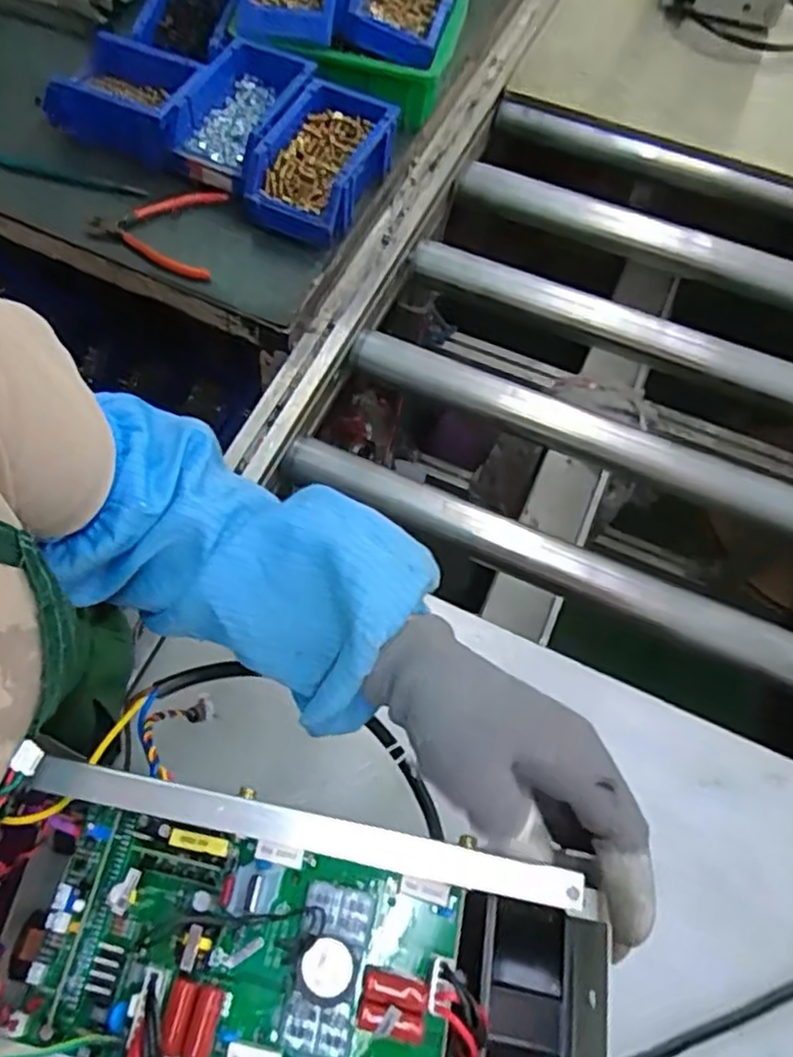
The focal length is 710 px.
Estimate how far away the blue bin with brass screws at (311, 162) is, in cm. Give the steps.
Opposite edges: (347, 88), (291, 240)
True size across the view ≈ 16.9 cm
Apparent size = √((347 - 291)² + (240 - 88)²) = 162 px
Distance from the camera = focal length × true size / apparent size = 710 × 16.9 / 162 = 74.1 cm
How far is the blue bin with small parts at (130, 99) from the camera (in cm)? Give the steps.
Opposite edges: (44, 91), (173, 139)
True size across the view ≈ 15.0 cm
Apparent size = √((173 - 44)² + (139 - 91)²) = 138 px
Distance from the camera = focal length × true size / apparent size = 710 × 15.0 / 138 = 77.2 cm
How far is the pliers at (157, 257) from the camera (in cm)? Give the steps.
Opposite edges: (89, 232), (228, 197)
True size across the view ≈ 15.1 cm
Apparent size = √((228 - 89)² + (232 - 197)²) = 143 px
Distance from the camera = focal length × true size / apparent size = 710 × 15.1 / 143 = 75.0 cm
